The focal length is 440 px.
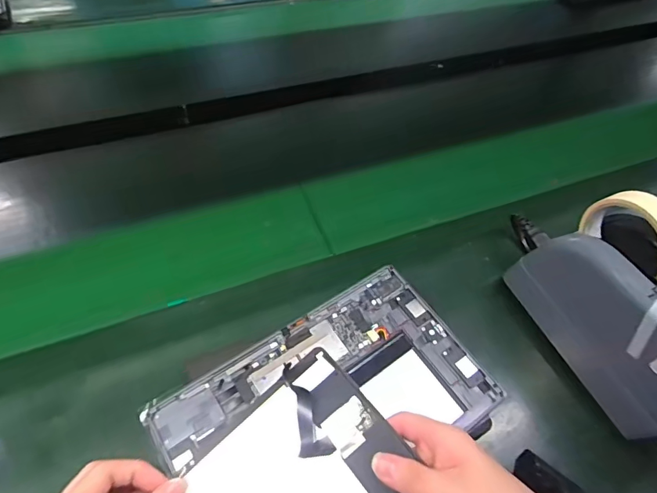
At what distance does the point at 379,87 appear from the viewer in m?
1.366

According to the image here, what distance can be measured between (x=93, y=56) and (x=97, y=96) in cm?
29.0

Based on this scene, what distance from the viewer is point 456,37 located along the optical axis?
3.864 feet

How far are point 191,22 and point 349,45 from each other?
0.453 m

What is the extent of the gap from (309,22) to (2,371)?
109.6 cm

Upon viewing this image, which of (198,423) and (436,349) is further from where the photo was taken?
(436,349)

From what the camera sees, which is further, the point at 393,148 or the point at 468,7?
the point at 393,148

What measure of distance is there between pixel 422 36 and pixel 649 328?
112.1 cm

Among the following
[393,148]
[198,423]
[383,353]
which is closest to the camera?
[198,423]

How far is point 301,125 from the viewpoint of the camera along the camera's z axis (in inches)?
59.47

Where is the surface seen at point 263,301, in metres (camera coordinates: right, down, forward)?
(-0.068, 0.059, 0.483)

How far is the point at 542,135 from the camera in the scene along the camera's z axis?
1183mm

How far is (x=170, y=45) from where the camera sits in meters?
1.295

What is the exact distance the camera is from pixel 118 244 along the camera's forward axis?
2.034 feet

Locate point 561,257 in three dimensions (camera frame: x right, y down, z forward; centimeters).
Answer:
(21.9, 1.0, 39.3)

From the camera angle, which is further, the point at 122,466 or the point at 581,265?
the point at 581,265

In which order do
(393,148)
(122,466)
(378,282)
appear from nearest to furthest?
(122,466) < (378,282) < (393,148)

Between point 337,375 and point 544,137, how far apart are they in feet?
3.609

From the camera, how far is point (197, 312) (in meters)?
0.465

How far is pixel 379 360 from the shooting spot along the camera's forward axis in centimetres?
39.9

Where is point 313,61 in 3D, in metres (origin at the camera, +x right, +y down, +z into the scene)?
(-0.043, -0.572, 1.357)

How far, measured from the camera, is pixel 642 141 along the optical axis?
0.940m

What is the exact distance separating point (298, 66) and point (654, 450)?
131.4cm
